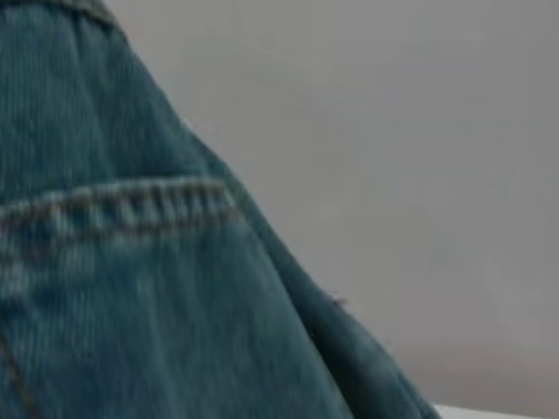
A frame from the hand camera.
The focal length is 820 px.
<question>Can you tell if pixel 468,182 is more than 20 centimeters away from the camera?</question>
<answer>yes</answer>
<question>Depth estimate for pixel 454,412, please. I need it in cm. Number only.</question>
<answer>39.7</answer>
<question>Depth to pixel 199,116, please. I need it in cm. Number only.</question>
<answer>41.7</answer>
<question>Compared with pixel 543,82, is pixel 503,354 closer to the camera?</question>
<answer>no</answer>
